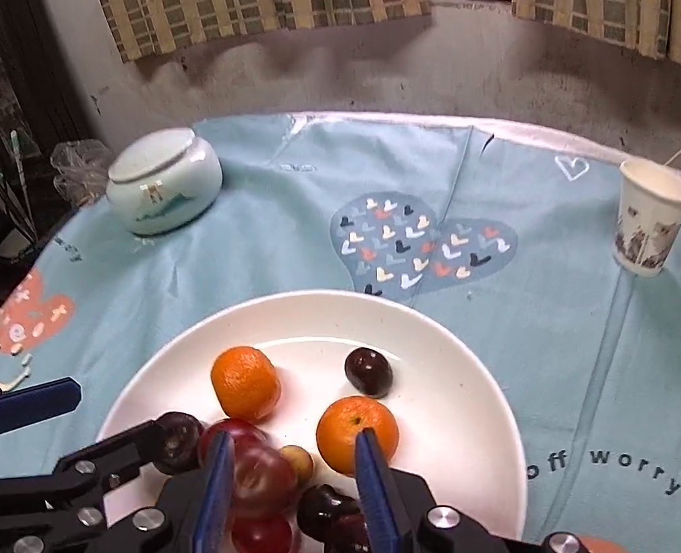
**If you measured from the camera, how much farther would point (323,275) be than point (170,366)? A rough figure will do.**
~0.08m

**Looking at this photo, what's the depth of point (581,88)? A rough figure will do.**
~0.76m

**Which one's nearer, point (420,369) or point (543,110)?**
point (420,369)

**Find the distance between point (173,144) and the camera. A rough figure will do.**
~0.41m

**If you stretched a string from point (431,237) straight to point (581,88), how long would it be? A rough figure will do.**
~0.75m

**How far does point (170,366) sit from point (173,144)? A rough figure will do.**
~0.26m

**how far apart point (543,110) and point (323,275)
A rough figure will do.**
~0.82m

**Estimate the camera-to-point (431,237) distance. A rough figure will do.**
~0.36m

